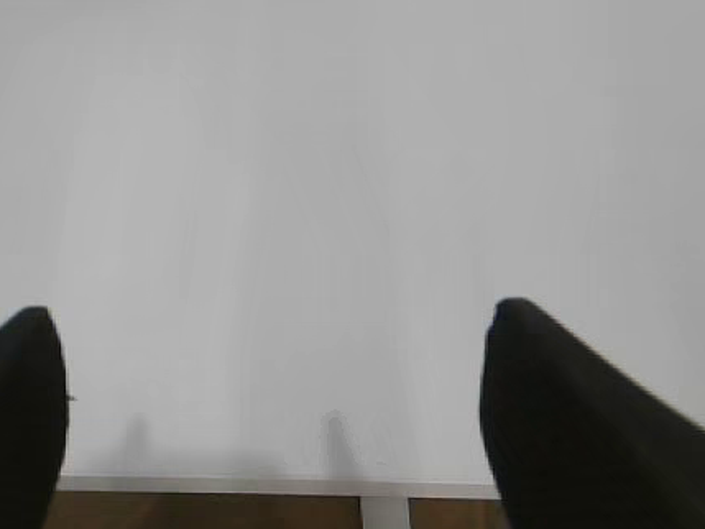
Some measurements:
Query: Distance between the spot at 99,114 and the spot at 278,214 please
In inches, please. Answer in JSON.
Result: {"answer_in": 3.7}
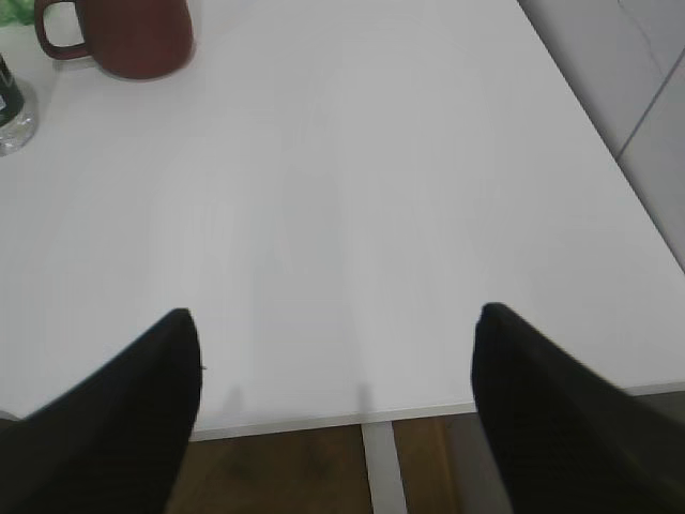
Query: Distance between the spot at 123,422 and the spot at 19,387 please
In inches, please. Answer in JSON.
Result: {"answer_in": 9.5}
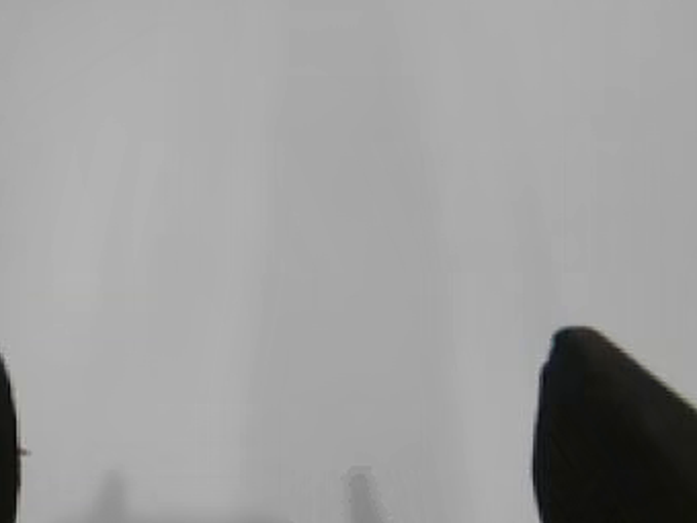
Query: Distance between the spot at 540,275 and the spot at 117,191 please
In inches, please. Answer in JSON.
Result: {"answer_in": 5.4}
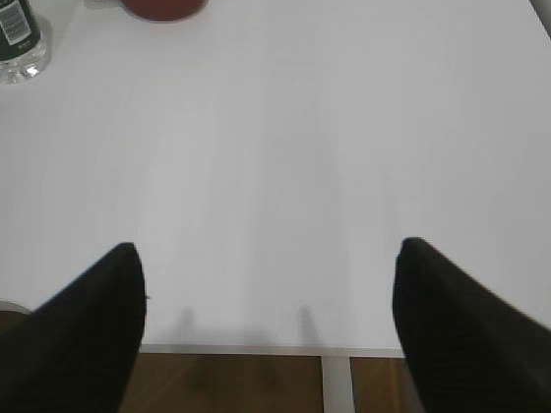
Query: Distance between the spot at 232,367 and the spot at 205,329 please
In inches, please. Answer in JSON.
Result: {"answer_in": 1.0}
